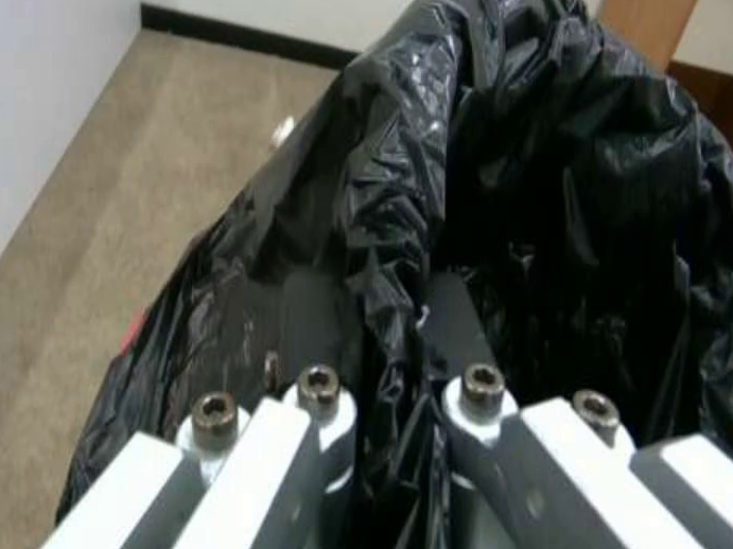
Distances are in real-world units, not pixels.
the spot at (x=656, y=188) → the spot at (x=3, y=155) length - 33.7 in
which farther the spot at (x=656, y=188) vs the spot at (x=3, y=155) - The spot at (x=3, y=155)
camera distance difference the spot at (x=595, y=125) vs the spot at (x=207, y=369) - 2.3 in
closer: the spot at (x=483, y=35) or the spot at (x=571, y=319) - The spot at (x=483, y=35)
